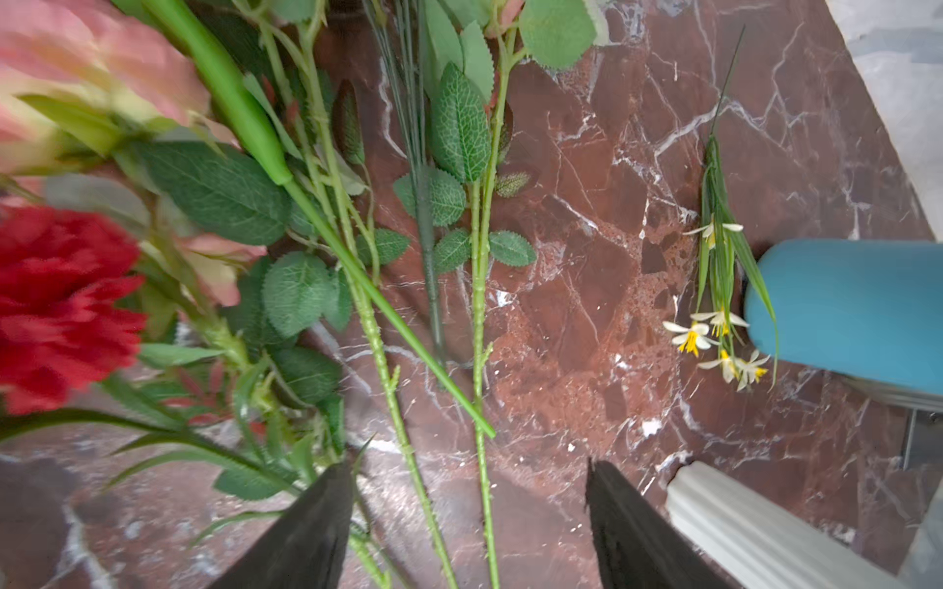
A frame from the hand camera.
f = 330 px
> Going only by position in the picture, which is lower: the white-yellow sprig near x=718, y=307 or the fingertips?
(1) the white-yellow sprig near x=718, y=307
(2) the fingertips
2
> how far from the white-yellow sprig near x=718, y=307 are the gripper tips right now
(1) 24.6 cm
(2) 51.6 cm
1
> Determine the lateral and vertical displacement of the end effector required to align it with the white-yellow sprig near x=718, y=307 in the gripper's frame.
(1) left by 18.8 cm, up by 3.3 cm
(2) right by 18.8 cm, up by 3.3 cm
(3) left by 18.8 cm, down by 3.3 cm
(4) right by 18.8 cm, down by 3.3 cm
4
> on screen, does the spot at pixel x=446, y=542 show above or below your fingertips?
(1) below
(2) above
1
